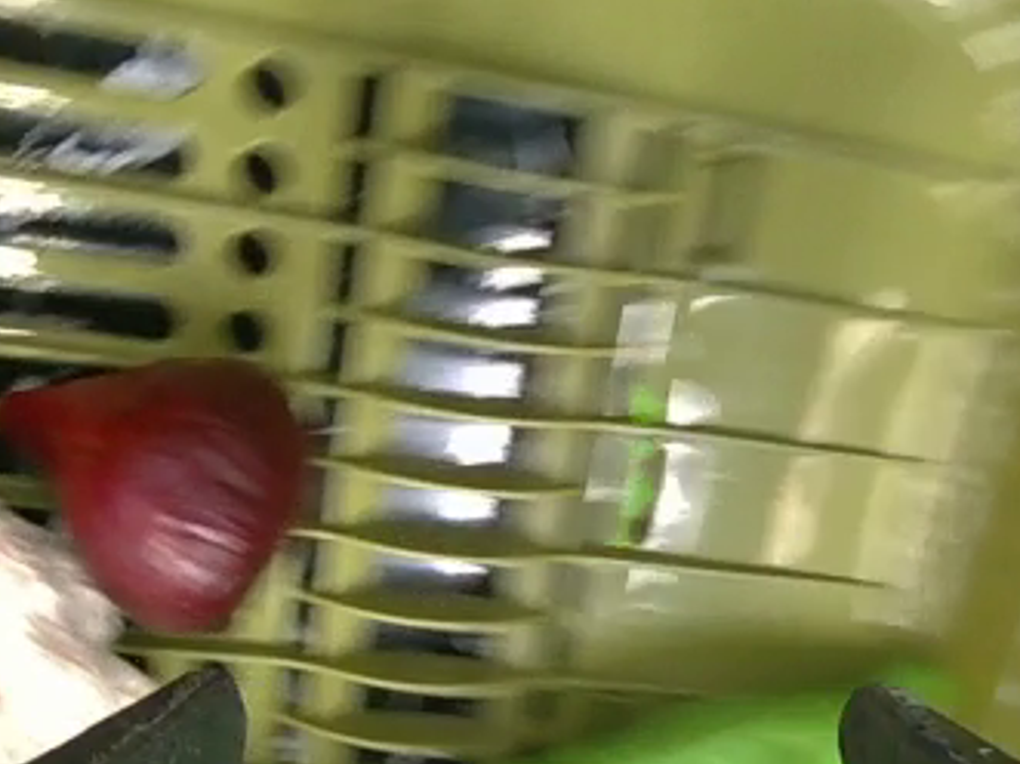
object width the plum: 4.5 cm
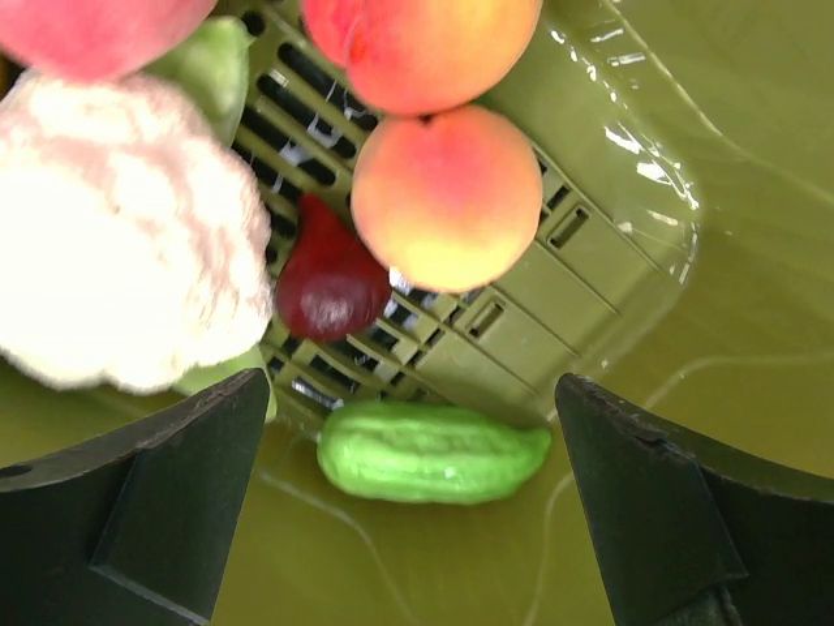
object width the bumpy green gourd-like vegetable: 4.9 cm
